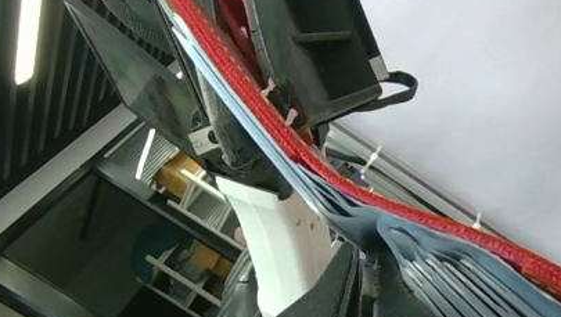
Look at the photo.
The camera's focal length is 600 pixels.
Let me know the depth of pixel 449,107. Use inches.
about 26.4in

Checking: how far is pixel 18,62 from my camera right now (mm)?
about 3604mm

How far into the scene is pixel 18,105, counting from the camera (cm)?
about 388.2cm

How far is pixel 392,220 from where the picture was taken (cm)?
about 12.7cm

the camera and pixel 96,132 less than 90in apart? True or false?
false

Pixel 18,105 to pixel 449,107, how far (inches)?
about 143.6in

